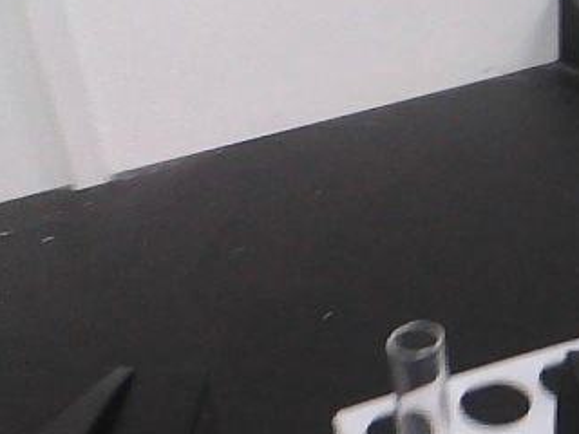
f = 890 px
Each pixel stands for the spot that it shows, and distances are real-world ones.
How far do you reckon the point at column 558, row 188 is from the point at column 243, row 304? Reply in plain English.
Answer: A string stretched from the point at column 558, row 188 to the point at column 243, row 304 would measure 23.3 centimetres.
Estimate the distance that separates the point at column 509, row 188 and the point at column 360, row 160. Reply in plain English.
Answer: A string stretched from the point at column 509, row 188 to the point at column 360, row 160 would measure 12.9 centimetres.
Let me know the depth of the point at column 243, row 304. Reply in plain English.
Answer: Seen from the camera, the point at column 243, row 304 lies at a depth of 54.4 centimetres.
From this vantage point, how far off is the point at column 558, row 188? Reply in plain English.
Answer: The camera is separated from the point at column 558, row 188 by 60.4 centimetres.
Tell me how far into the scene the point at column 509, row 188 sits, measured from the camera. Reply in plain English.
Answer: In camera coordinates, the point at column 509, row 188 has a depth of 61.5 centimetres.
